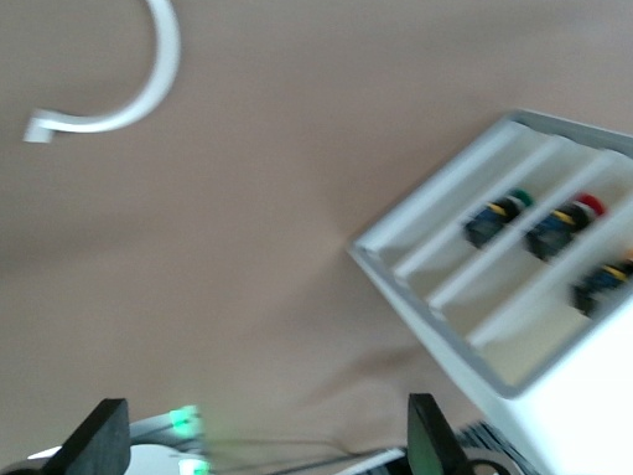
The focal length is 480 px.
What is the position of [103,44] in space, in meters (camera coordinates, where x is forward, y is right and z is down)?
(0.412, -0.188, -0.171)

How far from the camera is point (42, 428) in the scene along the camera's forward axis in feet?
1.830

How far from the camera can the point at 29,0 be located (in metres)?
0.378

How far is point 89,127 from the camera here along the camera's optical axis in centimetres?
42.6

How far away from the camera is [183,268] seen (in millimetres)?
539

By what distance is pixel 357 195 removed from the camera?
584 millimetres

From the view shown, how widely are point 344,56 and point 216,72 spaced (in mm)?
138

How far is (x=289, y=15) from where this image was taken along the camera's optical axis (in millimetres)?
462

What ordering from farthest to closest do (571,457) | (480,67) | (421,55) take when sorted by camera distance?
1. (480,67)
2. (421,55)
3. (571,457)

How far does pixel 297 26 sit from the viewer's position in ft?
1.543

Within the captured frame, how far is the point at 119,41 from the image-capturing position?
0.416 m

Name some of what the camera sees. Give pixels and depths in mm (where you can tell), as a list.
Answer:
- drawer (545,334)
- small bottle (610,278): 443 mm

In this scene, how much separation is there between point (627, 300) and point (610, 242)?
0.087 metres

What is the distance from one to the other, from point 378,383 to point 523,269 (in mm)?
335

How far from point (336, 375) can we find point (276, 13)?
49.2cm

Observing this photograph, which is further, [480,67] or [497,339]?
[480,67]

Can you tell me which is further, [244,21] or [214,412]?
[214,412]

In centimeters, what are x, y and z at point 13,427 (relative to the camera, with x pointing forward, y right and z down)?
(54.2, -34.9, 21.8)
